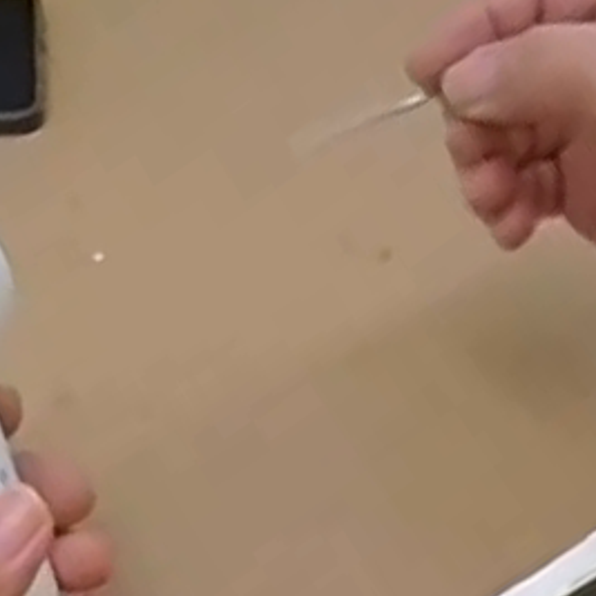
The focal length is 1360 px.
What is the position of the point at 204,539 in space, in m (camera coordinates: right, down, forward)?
(-0.030, 0.077, 0.430)

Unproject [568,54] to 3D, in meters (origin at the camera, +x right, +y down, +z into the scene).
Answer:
(0.071, -0.064, 0.362)

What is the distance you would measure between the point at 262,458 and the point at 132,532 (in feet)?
0.160

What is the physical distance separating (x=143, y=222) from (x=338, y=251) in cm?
7.2

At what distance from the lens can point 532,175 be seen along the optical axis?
1.389 ft

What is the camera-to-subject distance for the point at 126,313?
477mm

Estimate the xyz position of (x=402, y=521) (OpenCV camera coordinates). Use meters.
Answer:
(0.033, 0.071, 0.431)

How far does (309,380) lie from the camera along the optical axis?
462mm

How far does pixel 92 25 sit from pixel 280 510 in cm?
23.6

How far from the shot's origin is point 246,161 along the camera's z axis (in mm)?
527

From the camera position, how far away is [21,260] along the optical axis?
0.490 meters

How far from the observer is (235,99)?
0.548 m

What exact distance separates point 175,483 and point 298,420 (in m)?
0.046

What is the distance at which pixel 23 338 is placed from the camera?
469mm

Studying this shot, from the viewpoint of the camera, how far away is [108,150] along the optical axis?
526mm

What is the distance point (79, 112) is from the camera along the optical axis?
21.14 inches

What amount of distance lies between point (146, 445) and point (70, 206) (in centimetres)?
10.7
